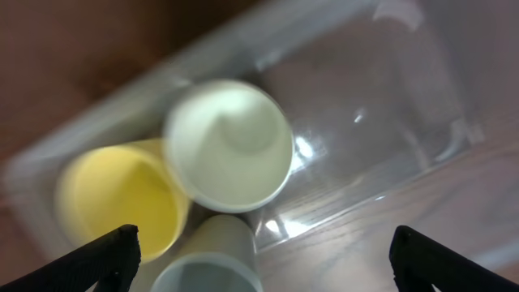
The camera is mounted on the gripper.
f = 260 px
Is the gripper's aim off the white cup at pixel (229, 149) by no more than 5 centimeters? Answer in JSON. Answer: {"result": true}
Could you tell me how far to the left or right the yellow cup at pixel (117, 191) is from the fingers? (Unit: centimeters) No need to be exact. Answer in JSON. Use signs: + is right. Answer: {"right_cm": -10}
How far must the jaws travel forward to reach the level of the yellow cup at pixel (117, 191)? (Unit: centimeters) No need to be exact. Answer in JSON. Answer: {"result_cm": 8}
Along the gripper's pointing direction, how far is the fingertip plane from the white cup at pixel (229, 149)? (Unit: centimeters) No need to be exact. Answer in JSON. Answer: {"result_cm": 9}
